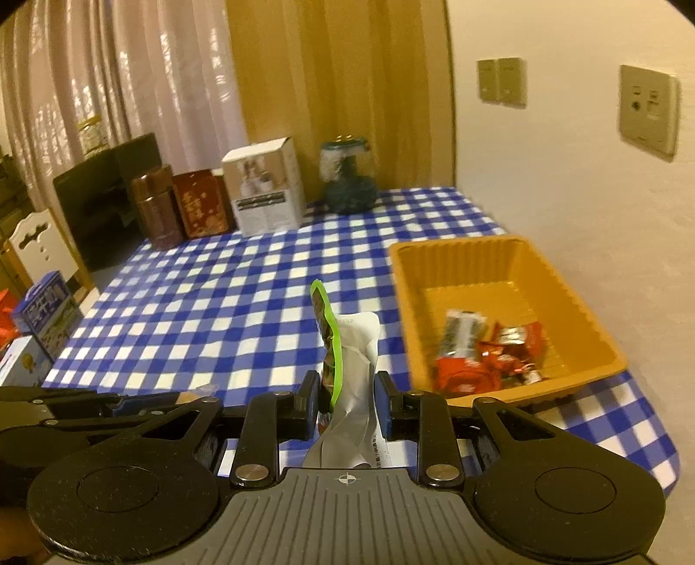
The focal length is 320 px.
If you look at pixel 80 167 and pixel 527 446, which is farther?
pixel 80 167

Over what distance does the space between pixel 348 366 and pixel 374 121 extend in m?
0.711

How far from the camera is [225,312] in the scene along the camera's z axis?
1.574 feet

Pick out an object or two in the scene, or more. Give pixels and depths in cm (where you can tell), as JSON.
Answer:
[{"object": "green-edged snack pouch", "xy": [348, 348], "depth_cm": 14.2}, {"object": "silver packet", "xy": [463, 330], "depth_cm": 34.7}, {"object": "white chair", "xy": [39, 244]}, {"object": "orange tray", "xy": [478, 254], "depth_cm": 43.2}]

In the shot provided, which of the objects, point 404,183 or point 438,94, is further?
point 404,183

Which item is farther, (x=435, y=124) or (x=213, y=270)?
(x=435, y=124)

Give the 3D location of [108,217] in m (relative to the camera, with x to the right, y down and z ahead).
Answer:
(-0.759, -0.268, 0.819)

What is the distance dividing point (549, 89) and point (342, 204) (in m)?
0.478

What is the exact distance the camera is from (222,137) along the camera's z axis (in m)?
1.417

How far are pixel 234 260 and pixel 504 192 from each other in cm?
54.2

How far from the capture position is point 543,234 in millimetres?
450

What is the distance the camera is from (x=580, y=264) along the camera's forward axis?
365 mm

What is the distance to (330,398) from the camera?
12.7 cm

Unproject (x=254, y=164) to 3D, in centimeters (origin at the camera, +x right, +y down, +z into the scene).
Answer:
(-17.9, -26.9, 59.0)

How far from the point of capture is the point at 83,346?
438 millimetres

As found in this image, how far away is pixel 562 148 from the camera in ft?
1.137

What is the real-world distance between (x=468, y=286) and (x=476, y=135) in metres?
0.391

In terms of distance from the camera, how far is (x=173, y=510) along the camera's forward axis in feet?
0.138
